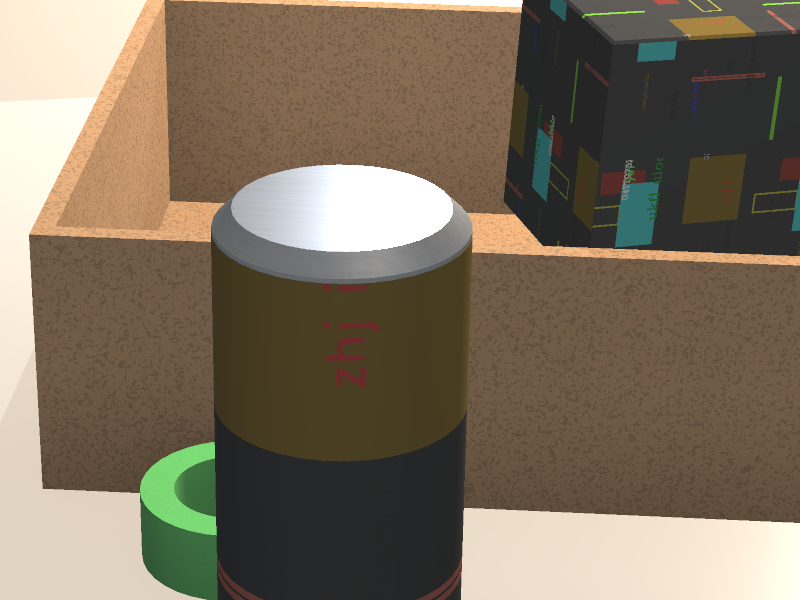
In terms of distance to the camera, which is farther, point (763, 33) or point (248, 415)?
point (763, 33)

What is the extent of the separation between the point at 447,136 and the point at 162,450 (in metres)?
0.21

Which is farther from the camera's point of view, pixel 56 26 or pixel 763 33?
pixel 56 26

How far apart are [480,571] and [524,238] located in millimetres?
206

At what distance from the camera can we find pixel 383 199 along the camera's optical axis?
486 millimetres

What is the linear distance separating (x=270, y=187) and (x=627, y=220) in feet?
0.62

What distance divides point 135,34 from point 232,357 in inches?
11.69

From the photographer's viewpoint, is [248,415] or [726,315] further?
[726,315]

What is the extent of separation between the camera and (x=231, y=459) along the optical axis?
491 mm

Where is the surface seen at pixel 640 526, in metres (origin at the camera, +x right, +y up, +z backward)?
(0.064, -0.060, -0.633)

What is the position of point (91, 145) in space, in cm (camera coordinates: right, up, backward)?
(-8.7, 4.3, -67.0)

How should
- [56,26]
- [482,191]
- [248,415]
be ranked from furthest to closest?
[56,26]
[482,191]
[248,415]

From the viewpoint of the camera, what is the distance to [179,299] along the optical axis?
61.9 cm

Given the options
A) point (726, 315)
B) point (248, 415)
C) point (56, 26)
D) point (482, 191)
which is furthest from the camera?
point (56, 26)

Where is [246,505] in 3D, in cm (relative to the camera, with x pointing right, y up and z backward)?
(-3.2, -4.2, -49.1)

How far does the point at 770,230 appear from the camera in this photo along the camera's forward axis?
0.67 metres

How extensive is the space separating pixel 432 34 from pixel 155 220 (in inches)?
4.34

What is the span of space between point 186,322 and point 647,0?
0.16 meters

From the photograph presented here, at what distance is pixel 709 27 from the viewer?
645 millimetres

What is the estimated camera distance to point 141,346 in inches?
24.61

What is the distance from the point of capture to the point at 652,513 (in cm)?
63.7

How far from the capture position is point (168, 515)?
1.957ft

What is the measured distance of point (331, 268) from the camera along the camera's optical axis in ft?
1.51
